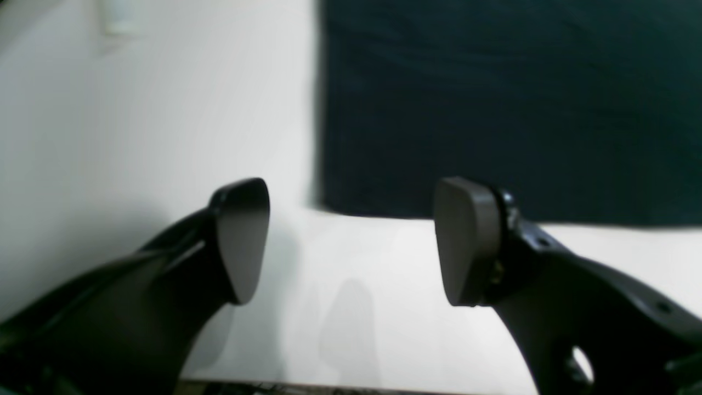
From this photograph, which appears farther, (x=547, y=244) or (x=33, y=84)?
(x=33, y=84)

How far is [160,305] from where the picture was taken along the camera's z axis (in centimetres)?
6.5

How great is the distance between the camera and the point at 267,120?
0.673 ft

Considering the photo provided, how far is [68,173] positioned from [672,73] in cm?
48.1

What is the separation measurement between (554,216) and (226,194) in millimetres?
214

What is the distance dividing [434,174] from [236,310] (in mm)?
150

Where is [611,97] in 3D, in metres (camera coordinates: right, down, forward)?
(0.215, -0.087, 0.248)

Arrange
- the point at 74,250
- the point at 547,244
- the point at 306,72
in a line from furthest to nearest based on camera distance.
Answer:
the point at 306,72 > the point at 74,250 > the point at 547,244

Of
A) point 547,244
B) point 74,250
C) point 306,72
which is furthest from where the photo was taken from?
point 306,72

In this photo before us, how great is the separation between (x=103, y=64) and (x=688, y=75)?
489 millimetres

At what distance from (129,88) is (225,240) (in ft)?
0.656

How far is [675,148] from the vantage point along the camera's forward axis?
0.234 m

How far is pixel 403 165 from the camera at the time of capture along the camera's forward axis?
20.7 cm

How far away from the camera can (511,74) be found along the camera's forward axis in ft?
0.814

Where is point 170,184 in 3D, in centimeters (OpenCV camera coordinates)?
(-11.5, -1.0, 18.2)

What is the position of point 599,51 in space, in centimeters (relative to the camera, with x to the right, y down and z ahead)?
(22.0, -13.6, 26.7)

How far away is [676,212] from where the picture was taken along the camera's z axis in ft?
0.704

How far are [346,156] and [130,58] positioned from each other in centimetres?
17.7

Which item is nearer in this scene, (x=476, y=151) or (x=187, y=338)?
(x=187, y=338)

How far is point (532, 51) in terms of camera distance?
0.260 m

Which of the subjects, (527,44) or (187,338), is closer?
(187,338)

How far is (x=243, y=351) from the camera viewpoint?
15.9 cm

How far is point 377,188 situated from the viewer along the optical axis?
0.199 meters
